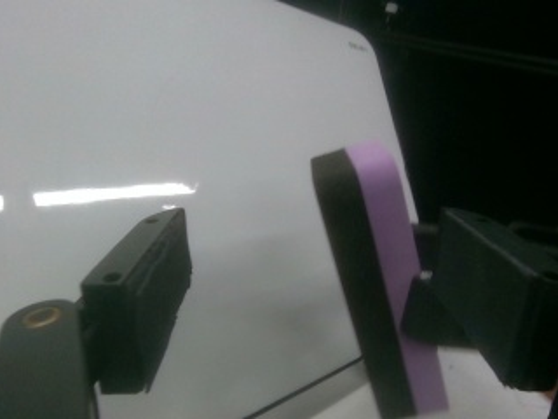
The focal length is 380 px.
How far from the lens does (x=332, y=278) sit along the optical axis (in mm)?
277

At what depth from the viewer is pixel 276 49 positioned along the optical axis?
297 millimetres

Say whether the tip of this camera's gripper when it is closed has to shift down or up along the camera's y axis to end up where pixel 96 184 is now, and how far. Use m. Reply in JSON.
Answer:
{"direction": "up", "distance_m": 0.020}

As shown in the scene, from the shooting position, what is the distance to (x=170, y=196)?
0.213 meters

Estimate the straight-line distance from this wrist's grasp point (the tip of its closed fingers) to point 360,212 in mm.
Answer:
23

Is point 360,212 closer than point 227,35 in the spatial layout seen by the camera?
Yes

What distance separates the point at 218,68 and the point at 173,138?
0.219 ft

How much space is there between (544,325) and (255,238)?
18.5 centimetres

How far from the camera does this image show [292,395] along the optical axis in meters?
0.233

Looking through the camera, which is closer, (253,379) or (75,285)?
(75,285)

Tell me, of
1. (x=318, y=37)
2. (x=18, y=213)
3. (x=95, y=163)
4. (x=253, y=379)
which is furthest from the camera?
(x=318, y=37)

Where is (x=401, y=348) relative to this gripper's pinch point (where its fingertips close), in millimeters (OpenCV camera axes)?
(36, 43, 23)

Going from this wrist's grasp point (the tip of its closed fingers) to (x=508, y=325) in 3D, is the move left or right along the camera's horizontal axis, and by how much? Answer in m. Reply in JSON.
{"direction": "right", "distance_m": 0.036}

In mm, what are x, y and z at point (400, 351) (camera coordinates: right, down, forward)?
(44, 52, 137)

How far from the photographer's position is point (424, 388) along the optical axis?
142 millimetres

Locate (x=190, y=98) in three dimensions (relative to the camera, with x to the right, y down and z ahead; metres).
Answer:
(-0.055, -0.069, 0.236)

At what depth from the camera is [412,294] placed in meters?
0.132

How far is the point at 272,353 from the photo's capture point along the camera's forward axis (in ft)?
0.755

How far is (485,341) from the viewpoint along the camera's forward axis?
0.262ft

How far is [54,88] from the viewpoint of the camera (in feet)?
0.613

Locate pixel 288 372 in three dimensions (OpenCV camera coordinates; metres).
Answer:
(0.006, 0.101, 0.234)

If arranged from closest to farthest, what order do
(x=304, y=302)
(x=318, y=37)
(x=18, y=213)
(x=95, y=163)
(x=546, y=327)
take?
(x=546, y=327)
(x=18, y=213)
(x=95, y=163)
(x=304, y=302)
(x=318, y=37)

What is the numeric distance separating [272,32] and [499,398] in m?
0.354

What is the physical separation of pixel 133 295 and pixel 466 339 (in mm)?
92

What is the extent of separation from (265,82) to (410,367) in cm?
21.6

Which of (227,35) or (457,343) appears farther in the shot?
(227,35)

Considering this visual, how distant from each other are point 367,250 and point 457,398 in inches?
9.79
